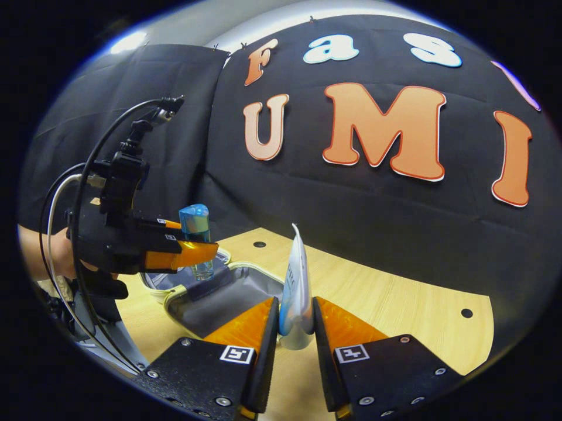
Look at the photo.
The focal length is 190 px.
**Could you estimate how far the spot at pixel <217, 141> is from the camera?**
Approx. 1020 millimetres

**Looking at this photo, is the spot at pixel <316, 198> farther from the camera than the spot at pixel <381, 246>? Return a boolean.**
True

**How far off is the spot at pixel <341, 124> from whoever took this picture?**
Approx. 498 millimetres

